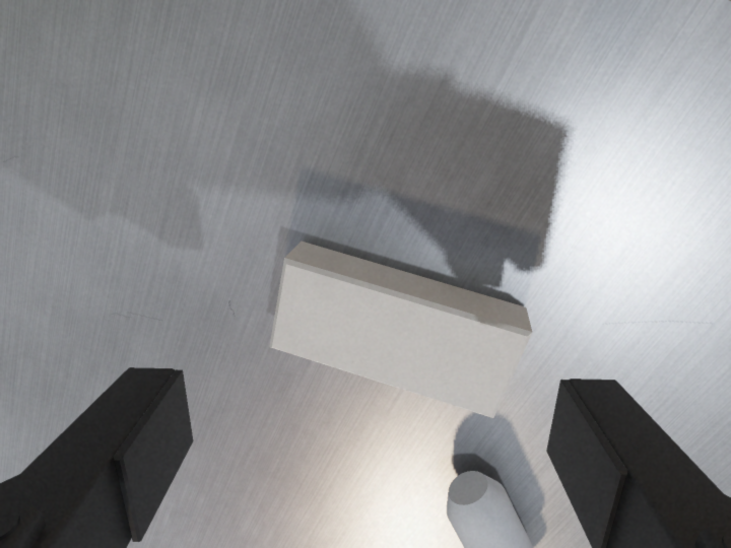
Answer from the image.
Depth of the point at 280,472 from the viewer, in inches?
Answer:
Roughly 7.3 in.
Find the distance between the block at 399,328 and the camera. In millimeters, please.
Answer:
It's 130 mm away.
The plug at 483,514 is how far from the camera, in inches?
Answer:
Close to 5.8 in.
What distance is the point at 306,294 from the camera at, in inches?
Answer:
Its depth is about 5.2 in.
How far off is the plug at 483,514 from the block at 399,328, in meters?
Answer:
Around 0.069 m.
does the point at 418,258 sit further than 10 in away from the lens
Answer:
no
